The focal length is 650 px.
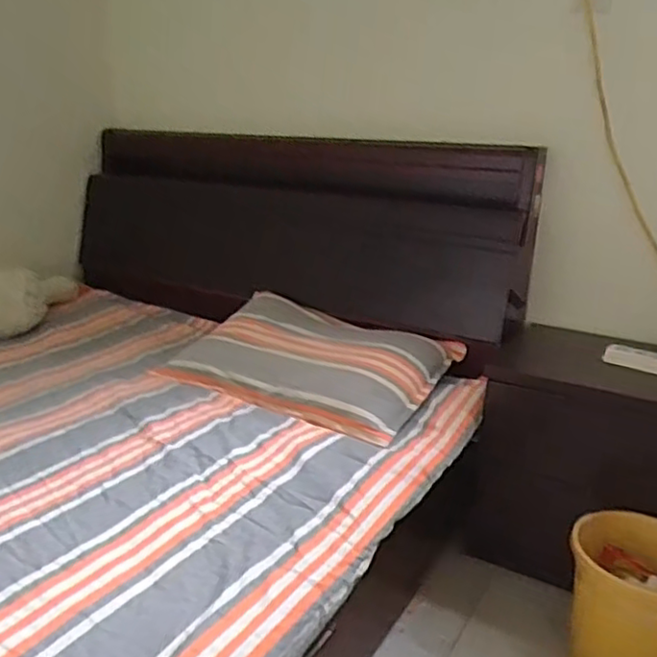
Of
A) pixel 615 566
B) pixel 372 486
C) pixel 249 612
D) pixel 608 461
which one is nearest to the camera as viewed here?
pixel 249 612

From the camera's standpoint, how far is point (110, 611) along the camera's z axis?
83.8 centimetres

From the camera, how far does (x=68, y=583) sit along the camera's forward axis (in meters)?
0.867

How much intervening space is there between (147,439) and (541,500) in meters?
0.880

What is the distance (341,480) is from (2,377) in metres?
1.062

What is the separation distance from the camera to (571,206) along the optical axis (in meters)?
1.577

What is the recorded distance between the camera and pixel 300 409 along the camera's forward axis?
4.782 ft

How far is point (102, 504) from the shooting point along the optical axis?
1036mm

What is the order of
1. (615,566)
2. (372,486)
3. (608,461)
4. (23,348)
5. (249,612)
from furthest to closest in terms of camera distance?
(23,348), (608,461), (615,566), (372,486), (249,612)

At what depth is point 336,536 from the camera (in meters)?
1.021

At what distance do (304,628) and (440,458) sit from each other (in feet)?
1.627

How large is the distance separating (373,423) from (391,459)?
0.522 feet

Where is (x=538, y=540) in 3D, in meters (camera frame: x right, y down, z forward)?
(0.475, 0.479, 1.463)

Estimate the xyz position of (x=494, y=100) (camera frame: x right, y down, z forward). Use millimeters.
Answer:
(442, -609, 1727)

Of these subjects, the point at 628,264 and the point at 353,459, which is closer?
the point at 353,459

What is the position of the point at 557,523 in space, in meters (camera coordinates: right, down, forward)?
(0.513, 0.437, 1.449)

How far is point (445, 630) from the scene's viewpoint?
136.0cm

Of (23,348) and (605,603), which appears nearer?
(605,603)

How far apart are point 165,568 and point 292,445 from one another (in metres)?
0.395

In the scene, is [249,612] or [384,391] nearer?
[249,612]

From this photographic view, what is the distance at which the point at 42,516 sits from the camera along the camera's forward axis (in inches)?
39.50

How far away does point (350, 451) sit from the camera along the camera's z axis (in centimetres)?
125.4

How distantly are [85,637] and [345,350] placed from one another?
985mm
